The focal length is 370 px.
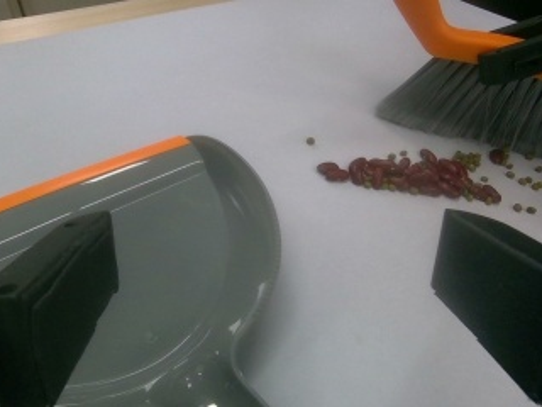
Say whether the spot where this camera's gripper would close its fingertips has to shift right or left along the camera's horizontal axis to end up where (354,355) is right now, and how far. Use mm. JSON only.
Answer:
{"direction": "right", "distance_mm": 38}

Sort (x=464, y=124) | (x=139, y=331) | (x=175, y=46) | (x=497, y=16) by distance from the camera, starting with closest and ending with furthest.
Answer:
(x=139, y=331)
(x=464, y=124)
(x=175, y=46)
(x=497, y=16)

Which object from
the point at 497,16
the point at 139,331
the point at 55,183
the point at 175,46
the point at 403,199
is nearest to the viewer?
the point at 139,331

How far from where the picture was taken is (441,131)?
309mm

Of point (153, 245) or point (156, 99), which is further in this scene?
point (156, 99)

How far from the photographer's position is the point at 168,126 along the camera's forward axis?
10.28 inches

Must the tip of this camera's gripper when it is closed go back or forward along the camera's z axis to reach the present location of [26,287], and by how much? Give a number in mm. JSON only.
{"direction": "back", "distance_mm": 55}

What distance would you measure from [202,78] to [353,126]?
132 millimetres

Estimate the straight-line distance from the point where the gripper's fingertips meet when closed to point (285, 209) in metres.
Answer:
0.111

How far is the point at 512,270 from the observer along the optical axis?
72 mm

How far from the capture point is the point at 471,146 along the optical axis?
0.302 m

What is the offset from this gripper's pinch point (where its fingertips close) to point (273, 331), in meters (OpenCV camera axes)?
(0.001, 0.052, 0.058)

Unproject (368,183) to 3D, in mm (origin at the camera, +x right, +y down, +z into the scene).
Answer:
(64, -13, 251)

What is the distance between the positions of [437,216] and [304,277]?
105mm

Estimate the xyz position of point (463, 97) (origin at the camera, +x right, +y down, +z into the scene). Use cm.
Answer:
(16.3, -9.0, 32.7)

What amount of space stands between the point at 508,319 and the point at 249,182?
143 mm

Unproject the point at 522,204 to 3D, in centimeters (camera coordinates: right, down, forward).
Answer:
(17.0, 0.1, 26.4)

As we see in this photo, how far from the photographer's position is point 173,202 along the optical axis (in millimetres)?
210

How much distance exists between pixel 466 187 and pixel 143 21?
1.110 feet

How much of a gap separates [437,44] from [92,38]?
0.968 feet

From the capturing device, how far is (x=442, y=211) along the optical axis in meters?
0.246

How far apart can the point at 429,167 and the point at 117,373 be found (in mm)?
237

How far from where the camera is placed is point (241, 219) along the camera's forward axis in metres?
0.205

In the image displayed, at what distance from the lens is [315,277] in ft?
0.643

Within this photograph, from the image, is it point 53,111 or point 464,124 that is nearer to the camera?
point 53,111

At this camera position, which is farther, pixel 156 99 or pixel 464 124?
pixel 464 124

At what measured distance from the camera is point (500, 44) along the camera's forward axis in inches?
10.13
